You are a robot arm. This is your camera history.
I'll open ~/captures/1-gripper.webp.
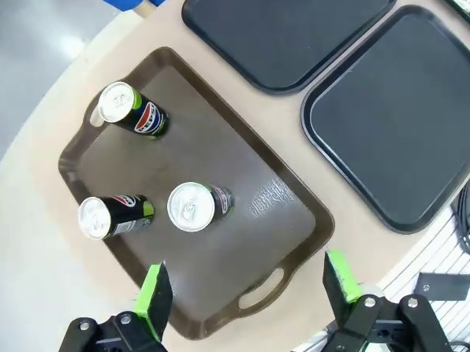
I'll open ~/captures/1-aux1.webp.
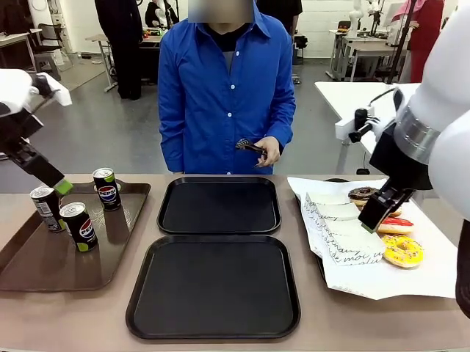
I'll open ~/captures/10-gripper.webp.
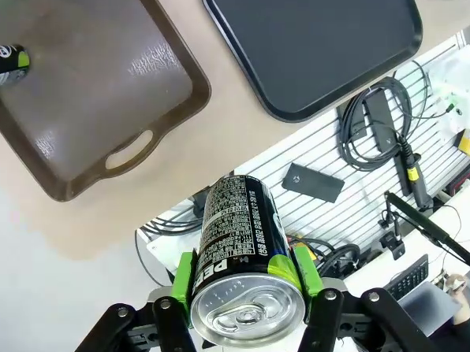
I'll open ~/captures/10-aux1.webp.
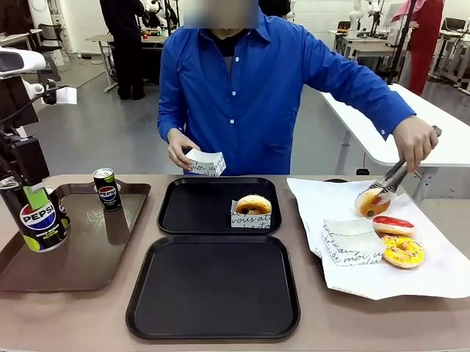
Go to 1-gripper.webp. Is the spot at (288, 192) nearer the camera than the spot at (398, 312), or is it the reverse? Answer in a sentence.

The spot at (398, 312) is closest.

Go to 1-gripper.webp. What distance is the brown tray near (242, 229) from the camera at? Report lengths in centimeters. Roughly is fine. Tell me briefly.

Roughly 40 centimeters from the viewpoint.

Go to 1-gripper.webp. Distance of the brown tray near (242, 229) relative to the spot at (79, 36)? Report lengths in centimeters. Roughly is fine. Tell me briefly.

About 152 centimeters.

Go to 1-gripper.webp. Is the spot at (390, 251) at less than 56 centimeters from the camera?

yep

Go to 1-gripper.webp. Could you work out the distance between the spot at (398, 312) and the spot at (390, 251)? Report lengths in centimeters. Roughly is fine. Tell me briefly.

About 33 centimeters, straight-line.

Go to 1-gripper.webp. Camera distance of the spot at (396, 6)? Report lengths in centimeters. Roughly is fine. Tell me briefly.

Roughly 38 centimeters from the viewpoint.

